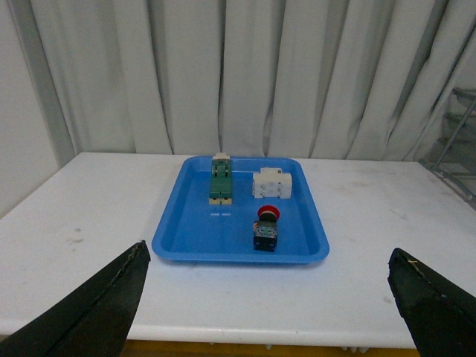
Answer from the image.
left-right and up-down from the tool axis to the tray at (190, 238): Left by 9 centimetres, then down by 26 centimetres.
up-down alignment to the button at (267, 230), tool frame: Down by 23 centimetres.
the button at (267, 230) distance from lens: 46 centimetres.
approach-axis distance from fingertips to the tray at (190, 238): 31 centimetres.
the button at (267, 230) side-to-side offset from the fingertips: Right by 4 centimetres.
